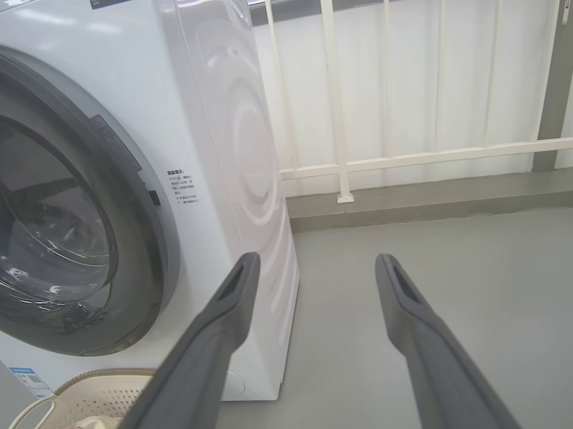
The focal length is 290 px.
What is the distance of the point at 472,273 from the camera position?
2.647ft

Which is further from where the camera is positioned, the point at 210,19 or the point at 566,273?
the point at 566,273

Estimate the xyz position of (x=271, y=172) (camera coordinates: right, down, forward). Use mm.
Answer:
(-34, -95, 692)

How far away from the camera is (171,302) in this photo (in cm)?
47.6

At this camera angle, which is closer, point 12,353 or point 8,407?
point 12,353

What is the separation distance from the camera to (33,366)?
609mm

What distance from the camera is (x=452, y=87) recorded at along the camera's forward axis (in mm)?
1091

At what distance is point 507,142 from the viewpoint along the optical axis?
3.708 ft

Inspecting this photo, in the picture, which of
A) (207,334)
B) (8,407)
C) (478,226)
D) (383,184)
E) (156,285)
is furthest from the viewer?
(383,184)

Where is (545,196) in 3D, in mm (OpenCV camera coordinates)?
(967, -72, 1022)

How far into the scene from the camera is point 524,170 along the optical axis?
48.91 inches

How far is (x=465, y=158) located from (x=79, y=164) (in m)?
1.253

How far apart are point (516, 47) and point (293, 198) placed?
1025 mm

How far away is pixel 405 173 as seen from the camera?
134.5 cm

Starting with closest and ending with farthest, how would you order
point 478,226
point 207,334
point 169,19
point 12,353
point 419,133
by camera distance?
1. point 207,334
2. point 169,19
3. point 12,353
4. point 478,226
5. point 419,133

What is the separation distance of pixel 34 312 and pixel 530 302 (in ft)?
3.428

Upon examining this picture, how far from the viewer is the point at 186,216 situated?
1.338 feet

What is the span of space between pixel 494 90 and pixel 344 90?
0.549 m

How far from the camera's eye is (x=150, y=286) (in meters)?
0.405

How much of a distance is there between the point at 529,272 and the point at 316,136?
0.885m

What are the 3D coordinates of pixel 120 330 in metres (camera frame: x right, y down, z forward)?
(-0.259, 0.182, 0.459)

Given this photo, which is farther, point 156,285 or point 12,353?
point 12,353

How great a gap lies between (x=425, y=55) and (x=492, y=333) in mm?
964
